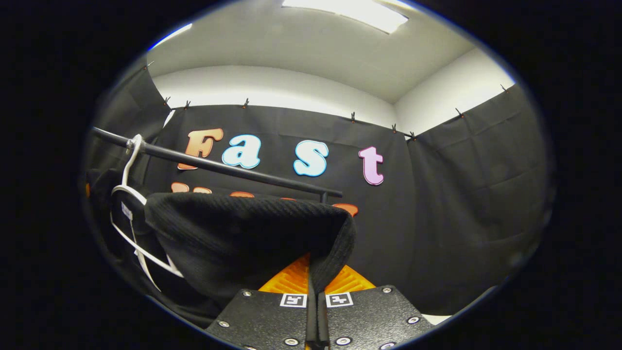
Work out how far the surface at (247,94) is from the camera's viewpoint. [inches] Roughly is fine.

about 41 in

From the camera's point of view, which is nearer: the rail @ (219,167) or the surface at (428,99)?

the rail @ (219,167)

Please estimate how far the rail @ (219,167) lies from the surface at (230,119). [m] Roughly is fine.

about 0.91 m

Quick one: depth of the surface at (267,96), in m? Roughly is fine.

about 1.12 m

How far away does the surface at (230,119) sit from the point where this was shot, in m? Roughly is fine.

about 0.89 m

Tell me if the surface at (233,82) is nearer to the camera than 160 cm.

yep

